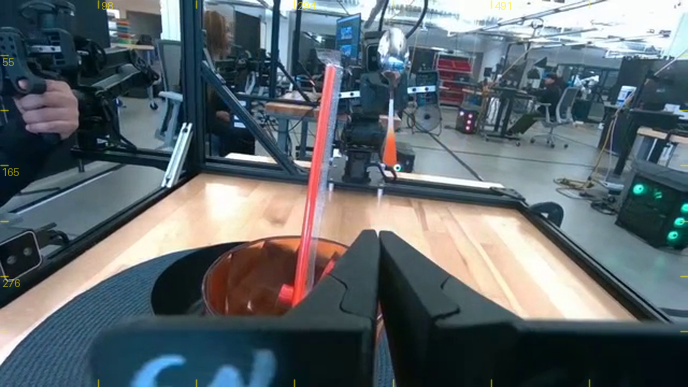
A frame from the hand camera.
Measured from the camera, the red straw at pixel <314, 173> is 0.22 metres away.
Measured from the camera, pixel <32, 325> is 0.34 metres away.
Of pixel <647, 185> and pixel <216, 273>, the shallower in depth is pixel <216, 273>.
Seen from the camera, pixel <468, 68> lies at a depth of 4.60 metres.
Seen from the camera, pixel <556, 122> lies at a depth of 4.76 metres.
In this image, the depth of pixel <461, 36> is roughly 4.52 metres.
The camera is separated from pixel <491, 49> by 4.59 metres.
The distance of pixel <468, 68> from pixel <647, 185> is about 2.50 metres.
